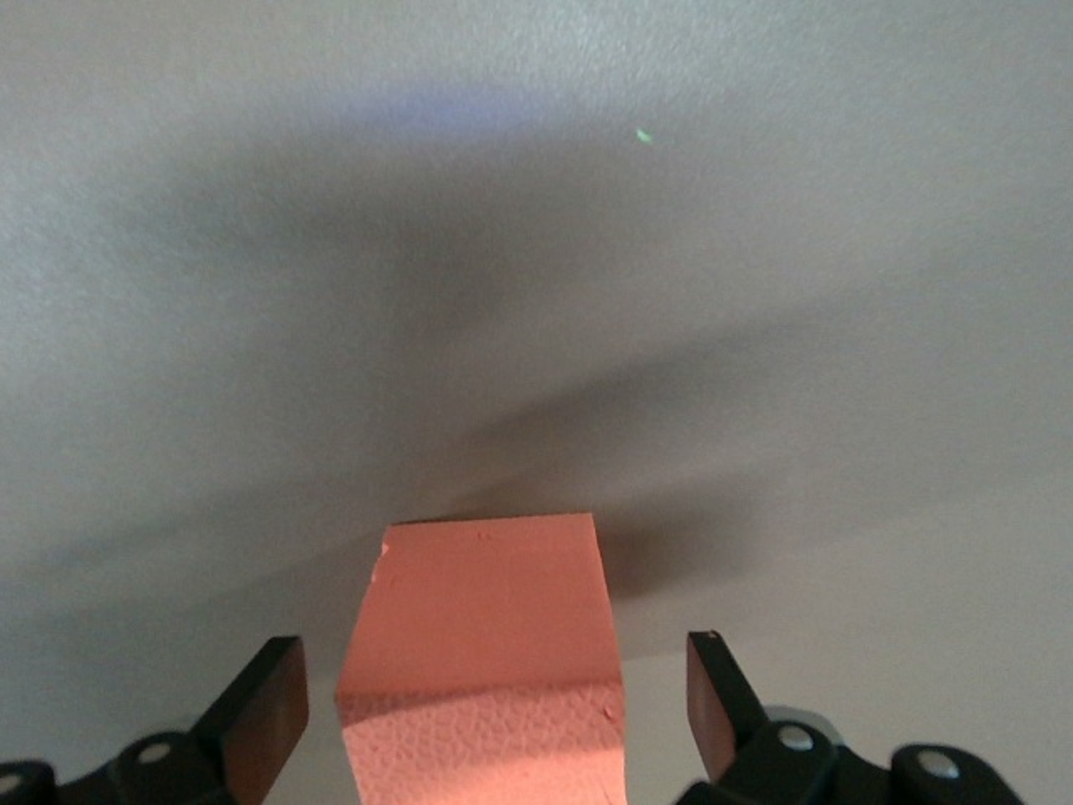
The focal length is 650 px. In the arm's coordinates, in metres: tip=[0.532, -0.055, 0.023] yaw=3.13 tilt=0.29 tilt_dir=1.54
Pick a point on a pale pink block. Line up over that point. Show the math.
Pale pink block: pixel (478, 696)
Going straight down, the gripper lands at: (497, 641)
Offset right in the picture ≈ -0.002 m
Offset up in the picture ≈ 0.016 m (as if seen from straight overhead; perspective puts the point's pixel below the landing spot)
Picture right, in the arm's axes = (cos(yaw), sin(yaw)) = (cos(3.13), sin(3.13)) = (-1.000, 0.012)
Picture up, in the arm's axes = (-sin(yaw), cos(yaw)) = (-0.012, -1.000)
Move = offset right × picture right + offset up × picture up = -0.002 × (-1.000, 0.012) + 0.016 × (-0.012, -1.000) = (0.002, -0.016) m
New position = tip + move = (0.532, -0.055) + (0.002, -0.016) = (0.534, -0.071) m
Length of the move = √(0.002² + (-0.016)²) = 0.016 m
Lined up already (within 0.02 m)? 0.016 < 0.02, so yes
